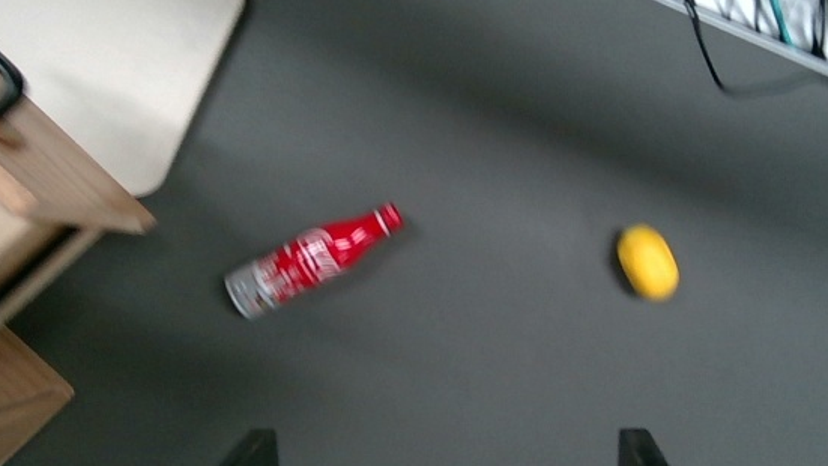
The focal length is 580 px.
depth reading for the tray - 62.1 cm.
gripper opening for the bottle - 5.4 cm.
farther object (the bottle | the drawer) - The bottle.
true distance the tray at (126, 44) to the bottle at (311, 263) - 31.8 cm.
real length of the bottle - 19.4 cm.
